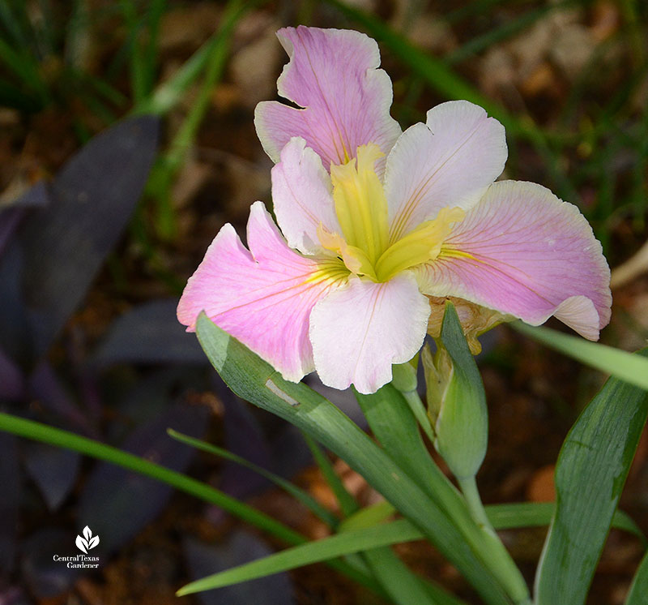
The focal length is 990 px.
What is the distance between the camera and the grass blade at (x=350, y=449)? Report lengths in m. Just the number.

0.281

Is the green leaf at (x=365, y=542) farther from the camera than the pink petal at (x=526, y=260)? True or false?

true

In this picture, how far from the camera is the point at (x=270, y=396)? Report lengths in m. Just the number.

0.266

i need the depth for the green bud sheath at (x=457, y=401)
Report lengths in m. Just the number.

0.286

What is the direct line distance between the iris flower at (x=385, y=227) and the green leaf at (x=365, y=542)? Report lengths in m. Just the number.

0.100

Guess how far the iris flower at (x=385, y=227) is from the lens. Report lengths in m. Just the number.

0.286

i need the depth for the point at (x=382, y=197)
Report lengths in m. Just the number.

0.283

